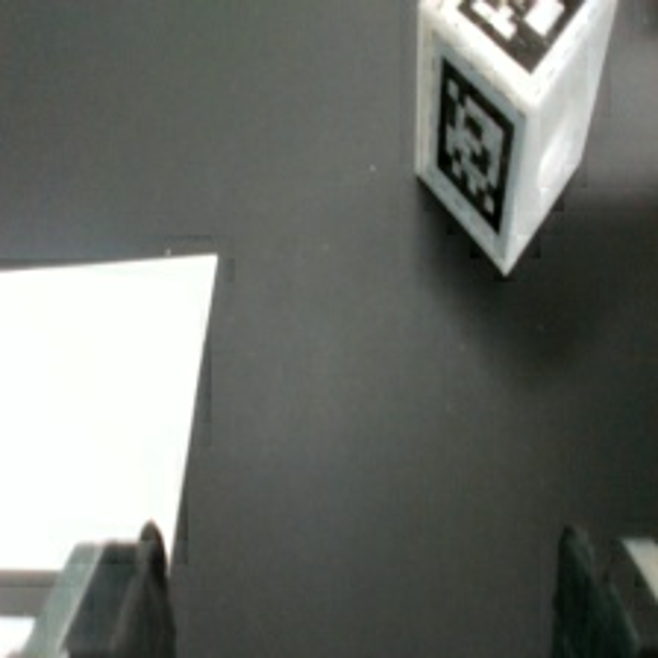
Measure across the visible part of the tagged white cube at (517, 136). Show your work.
True span ≈ 4.2 cm
Opposite edges: (418, 136), (586, 136)
Apparent span = 586 − 418 = 168 px
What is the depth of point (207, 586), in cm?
10.1
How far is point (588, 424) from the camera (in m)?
0.101
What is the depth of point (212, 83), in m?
0.158
